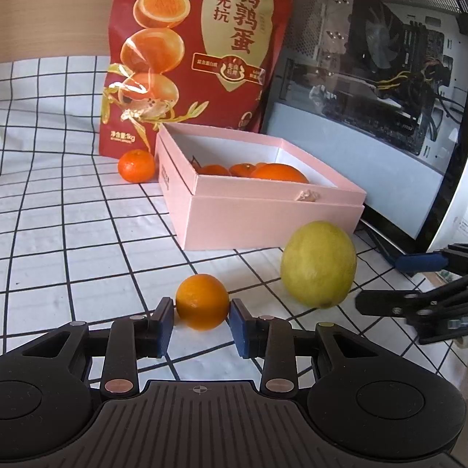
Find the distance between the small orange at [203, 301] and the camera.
14.3 cm
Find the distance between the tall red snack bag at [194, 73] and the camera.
32.4 cm
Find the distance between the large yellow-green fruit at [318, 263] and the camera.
17.0 cm
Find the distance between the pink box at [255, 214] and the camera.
22.5 cm
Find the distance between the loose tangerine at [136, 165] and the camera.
30.9 cm
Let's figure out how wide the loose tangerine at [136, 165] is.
4.8 cm
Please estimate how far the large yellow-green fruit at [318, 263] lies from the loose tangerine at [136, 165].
23.2 cm
